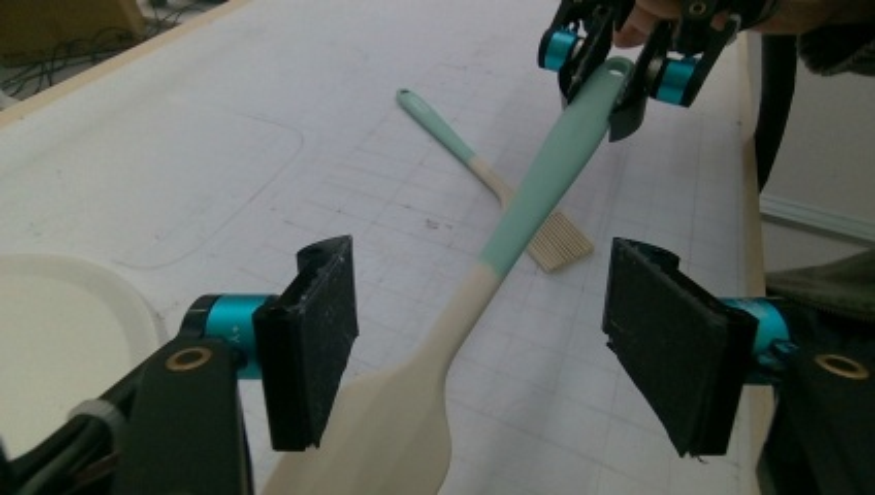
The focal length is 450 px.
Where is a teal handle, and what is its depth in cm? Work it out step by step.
Position in the image: (578, 130)
Edges: (540, 151), (575, 176)
Apparent size = sqrt((575 - 540)^2 + (176 - 151)^2) = 43 px
Real size: about 1.5 cm
Distance from the camera = focal length * real size / apparent size = 450 * 1.5 / 43 = 15.7 cm
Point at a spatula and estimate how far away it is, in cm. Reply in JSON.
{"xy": [380, 456], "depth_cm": 9.7}
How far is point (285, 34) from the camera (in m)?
0.442
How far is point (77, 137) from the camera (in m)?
0.323
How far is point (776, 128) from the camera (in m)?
0.302
